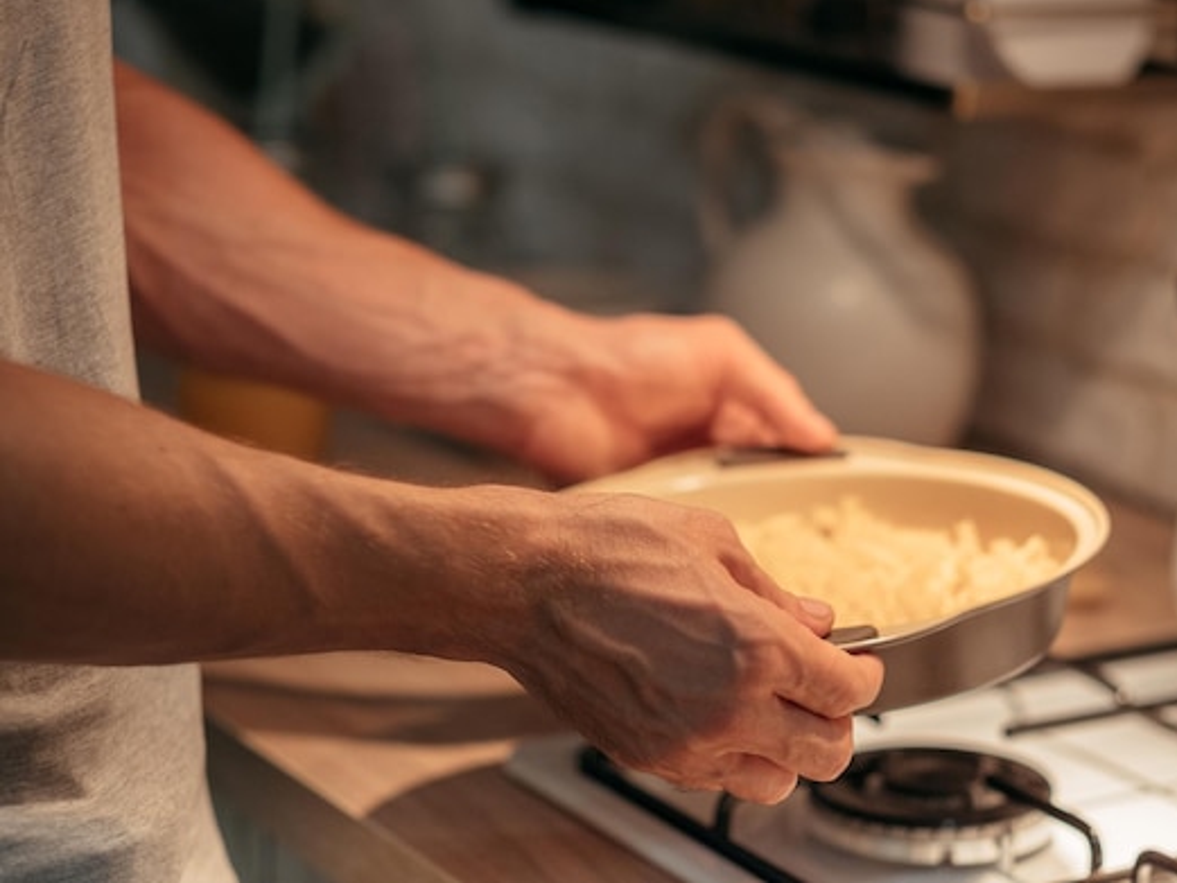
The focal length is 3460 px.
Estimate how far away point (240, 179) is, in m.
1.786
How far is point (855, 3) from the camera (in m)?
2.053
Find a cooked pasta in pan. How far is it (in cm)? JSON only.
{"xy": [893, 563], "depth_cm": 162.5}
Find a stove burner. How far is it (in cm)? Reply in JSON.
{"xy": [934, 807], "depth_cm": 158.7}
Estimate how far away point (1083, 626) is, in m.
1.885
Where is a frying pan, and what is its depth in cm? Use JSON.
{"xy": [911, 504], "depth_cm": 174.0}
